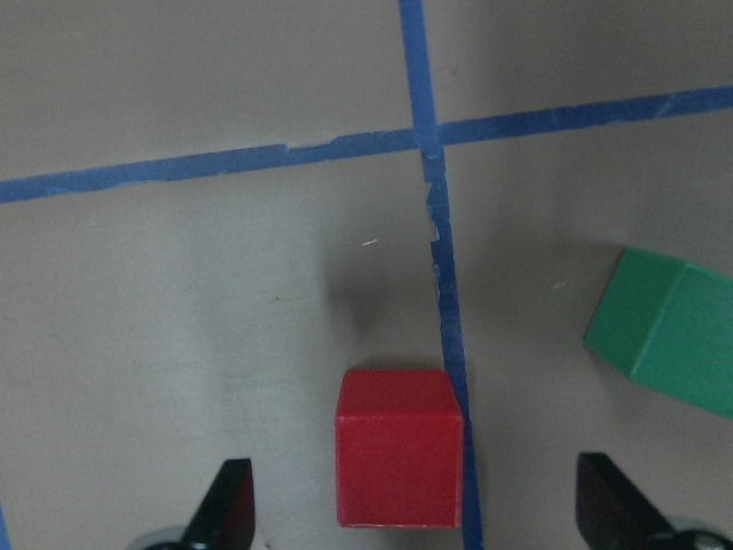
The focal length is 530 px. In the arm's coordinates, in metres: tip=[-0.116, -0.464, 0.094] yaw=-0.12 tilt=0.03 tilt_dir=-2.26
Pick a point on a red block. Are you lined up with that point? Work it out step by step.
Red block: pixel (397, 417)
Where the gripper would land: (403, 405)
Gap right in the picture ≈ -0.003 m
Gap up in the picture ≈ -0.002 m
Picture right, in the arm's axes = (cos(yaw), sin(yaw)) = (cos(-0.12), sin(-0.12)) = (0.993, -0.120)
Picture up, in the arm's axes = (-sin(yaw), cos(yaw)) = (0.120, 0.993)
Move = gap right × picture right + gap up × picture up = -0.003 × (0.993, -0.120) + (-0.002) × (0.120, 0.993) = (-0.003, -0.002) m
Goal = tip + move = (-0.116, -0.464) + (-0.003, -0.002) = (-0.119, -0.466) m
Distance to move = √((-0.003)² + (-0.002)²) = 0.004 m
Lined up (within 0.02 m)? 0.004 < 0.02, so yes
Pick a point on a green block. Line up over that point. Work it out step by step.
Green block: pixel (662, 320)
Where the gripper would land: (403, 405)
Gap right in the picture ≈ 0.094 m
Gap up in the picture ≈ 0.036 m
Picture right, in the arm's axes = (cos(yaw), sin(yaw)) = (cos(-0.12), sin(-0.12)) = (0.993, -0.120)
Picture up, in the arm's axes = (-sin(yaw), cos(yaw)) = (0.120, 0.993)
Move = gap right × picture right + gap up × picture up = 0.094 × (0.993, -0.120) + 0.036 × (0.120, 0.993) = (0.098, 0.024) m
Goal = tip + move = (-0.116, -0.464) + (0.098, 0.024) = (-0.018, -0.440) m
Distance to move = √(0.098² + 0.024²) = 0.101 m
Lined up to begin with (within 0.02 m)? 0.101 ≥ 0.02, so no
